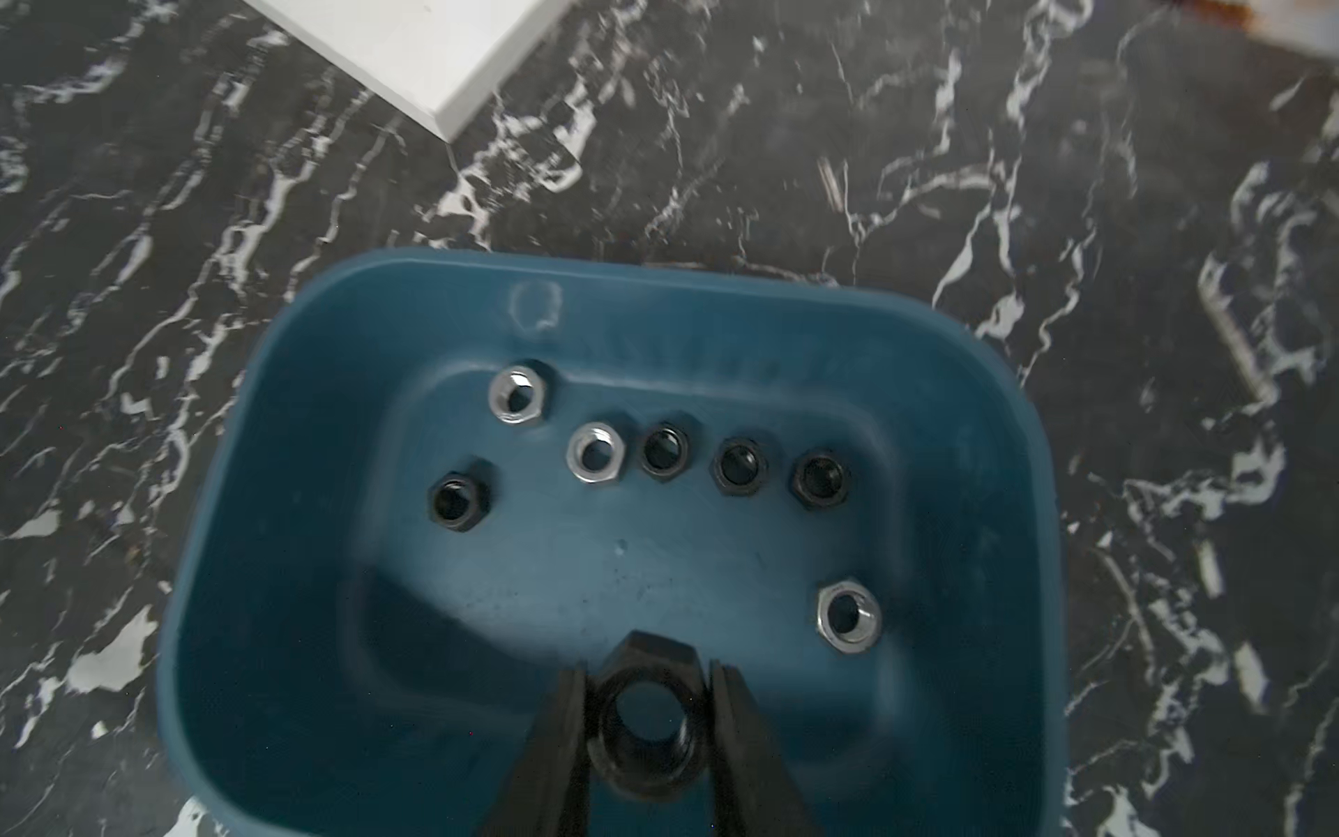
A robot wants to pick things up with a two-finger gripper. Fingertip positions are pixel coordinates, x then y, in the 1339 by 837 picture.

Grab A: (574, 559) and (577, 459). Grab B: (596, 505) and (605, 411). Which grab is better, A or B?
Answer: B

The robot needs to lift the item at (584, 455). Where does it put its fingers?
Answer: [[596, 506], [604, 410]]

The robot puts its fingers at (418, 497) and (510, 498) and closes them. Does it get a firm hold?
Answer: Yes

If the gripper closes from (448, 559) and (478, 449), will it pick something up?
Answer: Yes

